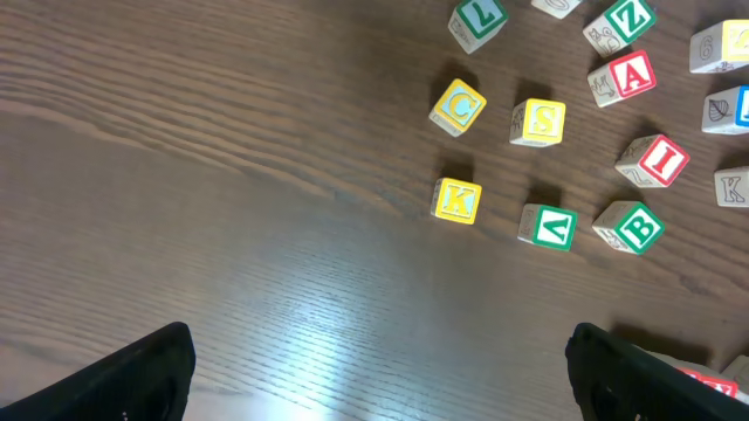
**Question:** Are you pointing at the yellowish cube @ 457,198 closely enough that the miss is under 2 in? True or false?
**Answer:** False

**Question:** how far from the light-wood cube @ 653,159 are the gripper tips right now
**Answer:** Roughly 11.5 in.

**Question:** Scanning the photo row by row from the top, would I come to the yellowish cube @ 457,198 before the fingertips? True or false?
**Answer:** True.

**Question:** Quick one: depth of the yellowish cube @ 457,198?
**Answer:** Somewhere near 11.2 in.

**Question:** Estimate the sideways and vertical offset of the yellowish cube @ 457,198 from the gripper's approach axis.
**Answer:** You'd move 2.4 in to the right and 1.8 in down.

